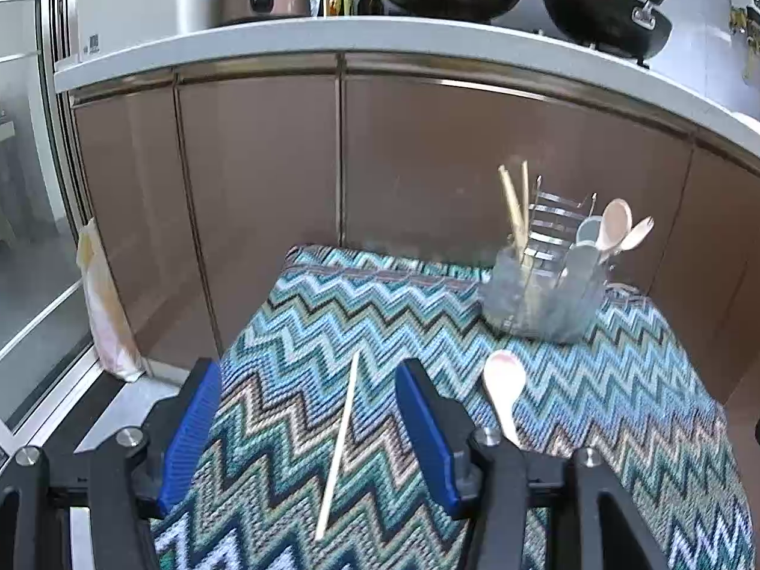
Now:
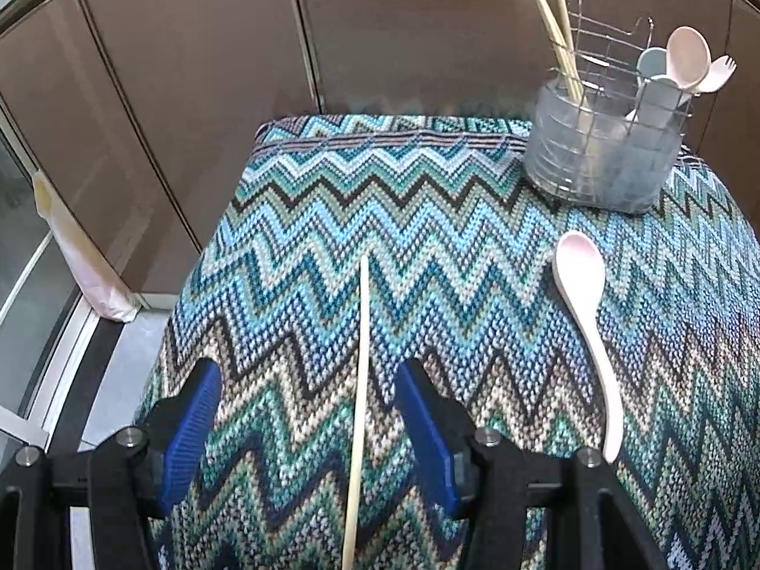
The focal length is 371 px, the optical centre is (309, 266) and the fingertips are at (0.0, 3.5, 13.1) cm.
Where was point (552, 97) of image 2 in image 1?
[504, 258]
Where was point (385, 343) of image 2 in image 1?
[362, 406]
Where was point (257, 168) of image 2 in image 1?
[289, 280]
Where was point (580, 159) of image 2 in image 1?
[520, 303]
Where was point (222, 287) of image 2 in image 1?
[258, 355]
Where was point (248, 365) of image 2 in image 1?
[269, 405]
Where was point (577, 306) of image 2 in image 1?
[496, 400]
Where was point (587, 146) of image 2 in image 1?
[525, 294]
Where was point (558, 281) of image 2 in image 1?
[484, 384]
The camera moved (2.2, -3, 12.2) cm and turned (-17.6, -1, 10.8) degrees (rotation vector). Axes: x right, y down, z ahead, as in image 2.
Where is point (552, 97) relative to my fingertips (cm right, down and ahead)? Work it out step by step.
Match in image 1: (504, 258)
Lens distortion: too large to triangulate
Depth by eye ≈ 20.6 cm
Right of the camera ≈ 17.7 cm
Down from the camera ≈ -12.3 cm
From the fingertips = (right, down, depth) − fingertips = (17.7, -12.3, 20.6) − (0.0, 3.5, 13.1) = (17.7, -15.8, 7.5) cm
Between the fingers? no
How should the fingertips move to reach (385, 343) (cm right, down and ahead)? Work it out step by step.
Match in image 1: (362, 406)
Lens distortion: too large to triangulate
Depth by eye ≈ 21.0 cm
Right of the camera ≈ 4.5 cm
Down from the camera ≈ 4.5 cm
From the fingertips = (right, down, depth) − fingertips = (4.5, 4.5, 21.0) − (0.0, 3.5, 13.1) = (4.5, 1.0, 7.9) cm
Between the fingers? no
